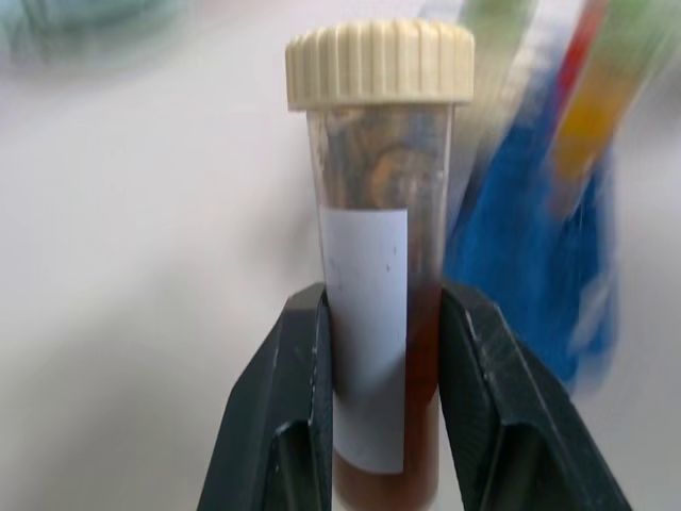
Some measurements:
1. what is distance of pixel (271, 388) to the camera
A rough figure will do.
roughly 6 cm
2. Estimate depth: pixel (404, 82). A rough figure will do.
roughly 6 cm
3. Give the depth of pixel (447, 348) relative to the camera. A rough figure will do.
roughly 8 cm
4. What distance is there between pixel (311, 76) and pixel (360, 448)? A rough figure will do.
roughly 7 cm
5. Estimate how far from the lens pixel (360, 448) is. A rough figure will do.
roughly 9 cm
